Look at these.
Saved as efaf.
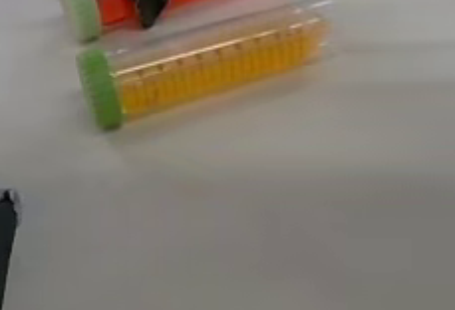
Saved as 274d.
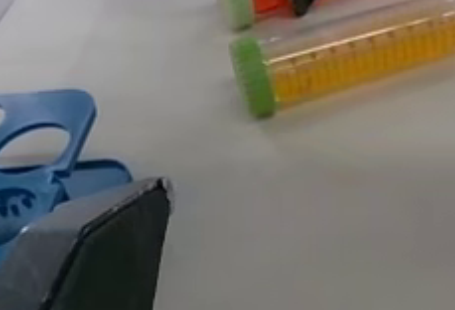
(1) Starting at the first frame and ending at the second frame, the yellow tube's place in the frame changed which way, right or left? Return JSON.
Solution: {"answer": "right"}
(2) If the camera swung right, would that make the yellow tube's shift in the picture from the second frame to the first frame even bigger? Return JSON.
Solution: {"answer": "yes"}
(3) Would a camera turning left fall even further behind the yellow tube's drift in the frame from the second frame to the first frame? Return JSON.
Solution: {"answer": "no"}
